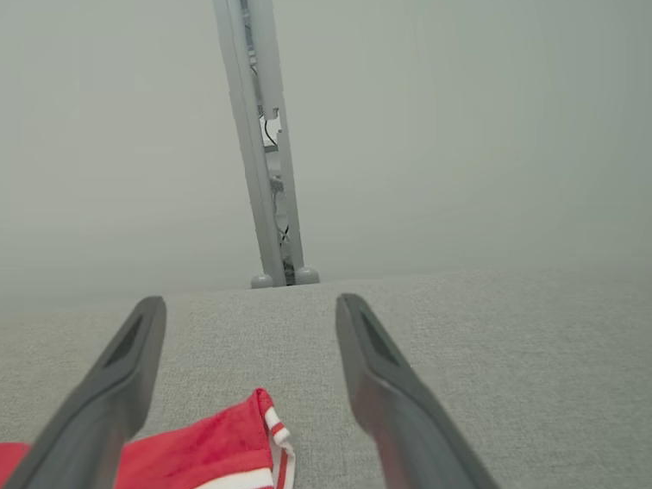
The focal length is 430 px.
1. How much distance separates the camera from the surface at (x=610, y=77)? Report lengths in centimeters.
around 62.2 centimeters
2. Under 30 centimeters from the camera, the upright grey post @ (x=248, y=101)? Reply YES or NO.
NO
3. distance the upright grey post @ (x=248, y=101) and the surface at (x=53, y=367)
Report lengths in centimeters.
around 45.1 centimeters
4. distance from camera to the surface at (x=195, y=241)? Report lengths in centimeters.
around 68.8 centimeters
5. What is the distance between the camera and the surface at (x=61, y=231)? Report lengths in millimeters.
around 662 millimeters
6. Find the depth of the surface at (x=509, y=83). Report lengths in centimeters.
around 62.1 centimeters
